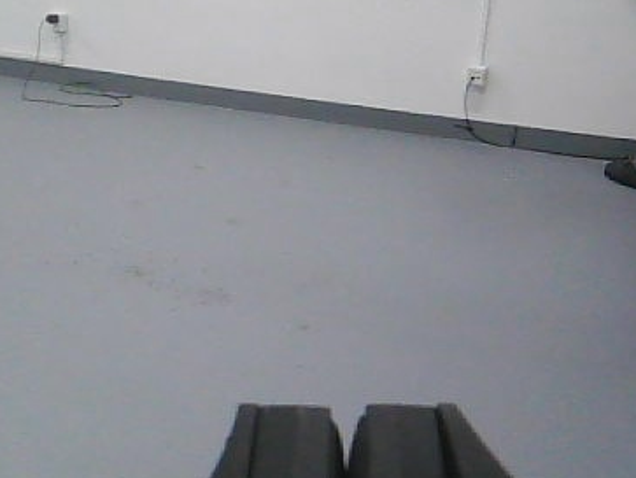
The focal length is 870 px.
[request] What's the depth to the spot at pixel column 519, row 77?
A: 2.2 m B: 1.2 m C: 6.5 m D: 3.7 m
[reply] D
[request] What's the depth to the wall socket near column 475, row 74?
A: 6.3 m B: 3.8 m
[reply] B
[request] What's the depth to the spot at pixel column 204, row 86?
A: 4.2 m B: 1.9 m C: 1.3 m D: 2.9 m
[reply] A
[request] What's the depth to the spot at pixel column 86, row 191?
A: 10.4 m B: 2.9 m C: 5.5 m D: 19.5 m
[reply] B
[request] What's the depth to the spot at pixel column 454, row 198?
A: 1.1 m B: 1.8 m C: 3.1 m
[reply] C
[request] What's the depth to the spot at pixel column 416, row 193?
A: 3.1 m B: 5.0 m
[reply] A
